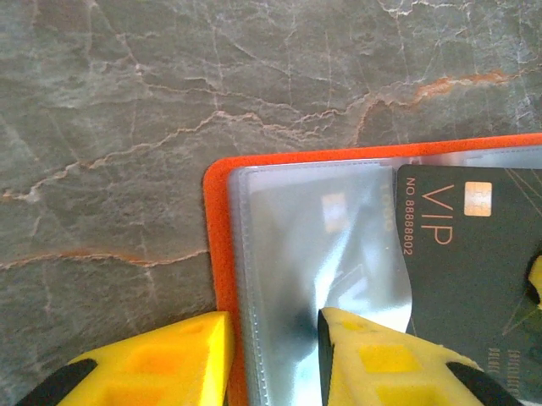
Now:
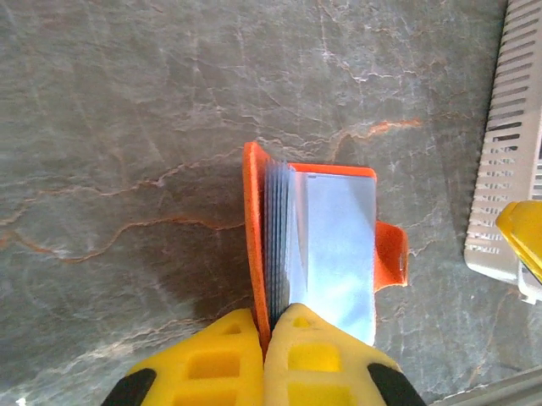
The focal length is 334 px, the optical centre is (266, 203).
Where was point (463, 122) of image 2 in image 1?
out of view
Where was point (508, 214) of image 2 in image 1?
out of view
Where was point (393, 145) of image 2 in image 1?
[459, 114]
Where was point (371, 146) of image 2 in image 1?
[421, 118]
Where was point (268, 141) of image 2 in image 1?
[236, 118]
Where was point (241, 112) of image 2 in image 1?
[183, 71]
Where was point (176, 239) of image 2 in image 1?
[70, 288]
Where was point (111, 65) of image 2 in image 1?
out of view
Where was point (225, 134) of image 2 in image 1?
[154, 109]
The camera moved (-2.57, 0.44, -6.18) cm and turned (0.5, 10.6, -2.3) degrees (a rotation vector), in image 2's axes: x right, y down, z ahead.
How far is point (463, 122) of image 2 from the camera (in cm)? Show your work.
In image 1: out of view, so can't triangulate
Depth ≈ 25.2 cm
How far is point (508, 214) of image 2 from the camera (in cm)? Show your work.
In image 1: out of view, so can't triangulate
Depth ≈ 15.4 cm
